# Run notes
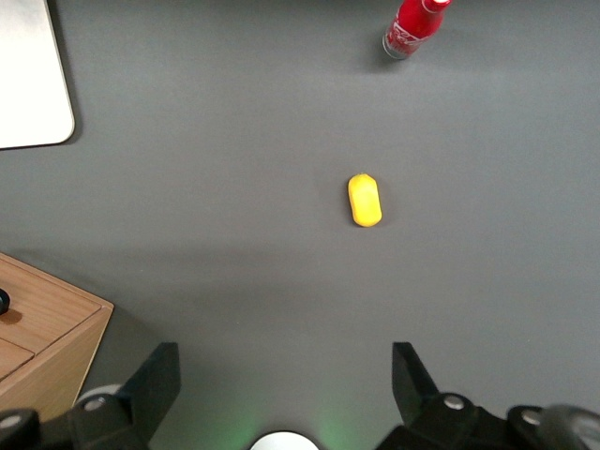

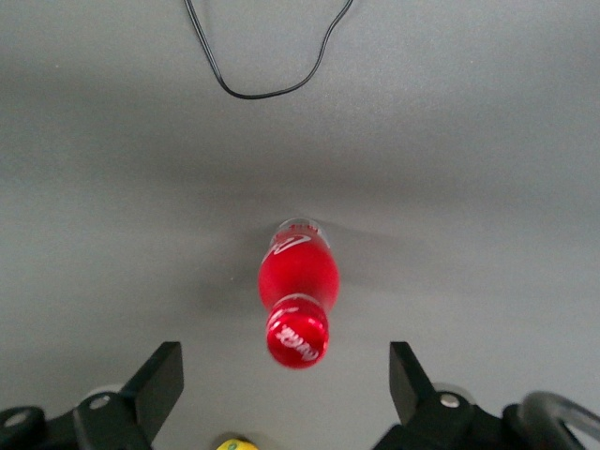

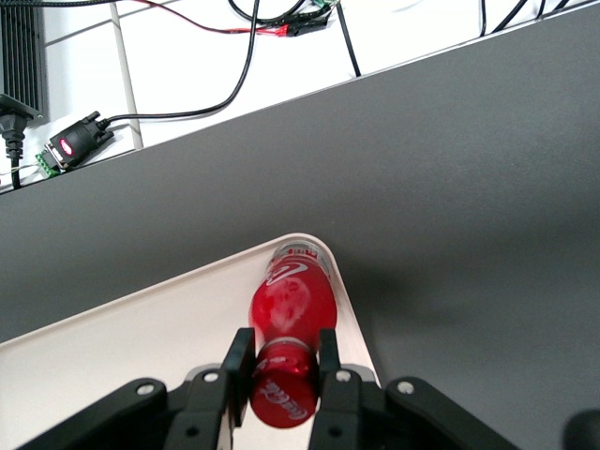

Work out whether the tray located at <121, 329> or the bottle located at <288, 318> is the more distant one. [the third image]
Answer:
tray
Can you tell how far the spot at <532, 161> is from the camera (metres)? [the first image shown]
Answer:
0.56
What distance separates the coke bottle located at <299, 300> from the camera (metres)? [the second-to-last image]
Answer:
0.16
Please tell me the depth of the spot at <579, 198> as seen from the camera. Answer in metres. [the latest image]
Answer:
0.29
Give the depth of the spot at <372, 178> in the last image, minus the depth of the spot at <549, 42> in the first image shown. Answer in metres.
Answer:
-0.20
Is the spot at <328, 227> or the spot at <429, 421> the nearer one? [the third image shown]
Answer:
spot at <429, 421>
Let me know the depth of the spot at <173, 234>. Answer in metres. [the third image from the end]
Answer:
0.60
